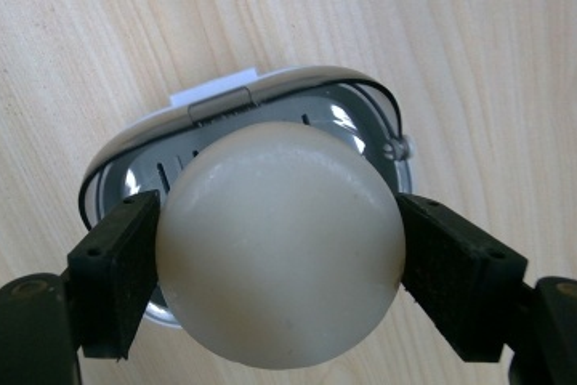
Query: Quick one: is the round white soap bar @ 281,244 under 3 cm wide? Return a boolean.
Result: false
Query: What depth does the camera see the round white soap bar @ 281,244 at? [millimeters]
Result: 77 mm
